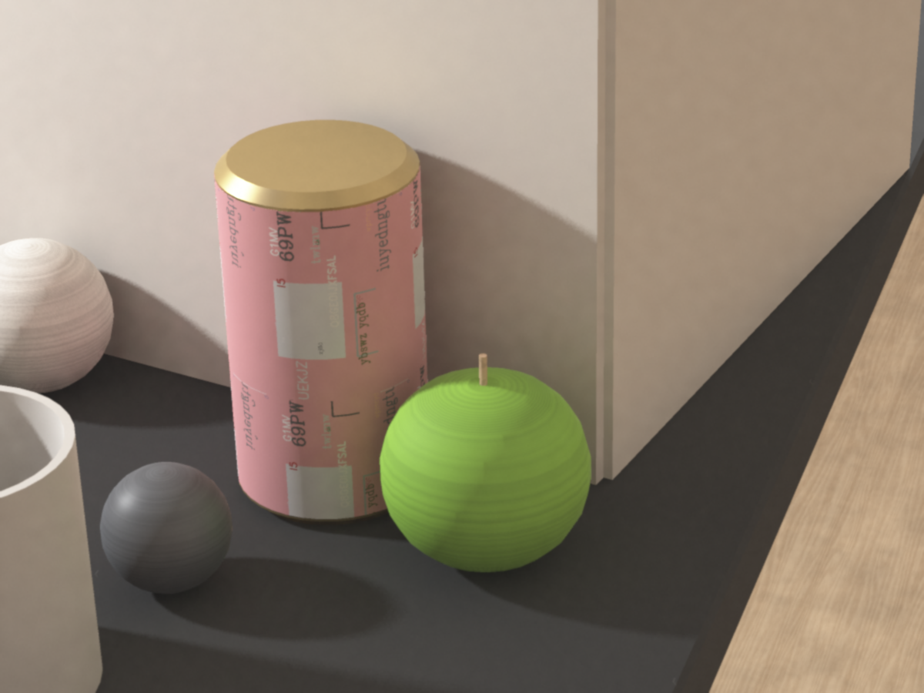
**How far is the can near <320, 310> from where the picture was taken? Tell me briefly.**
Maybe 742 mm.

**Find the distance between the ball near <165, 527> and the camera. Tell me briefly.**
The camera is 726 mm from the ball near <165, 527>.

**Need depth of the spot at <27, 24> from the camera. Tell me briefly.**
Roughly 842 mm from the viewpoint.

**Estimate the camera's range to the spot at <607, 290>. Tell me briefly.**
Somewhere near 772 mm.

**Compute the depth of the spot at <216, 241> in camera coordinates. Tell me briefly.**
The depth is 842 mm.

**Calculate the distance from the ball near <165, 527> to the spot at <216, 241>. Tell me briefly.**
It comes to 149 mm.

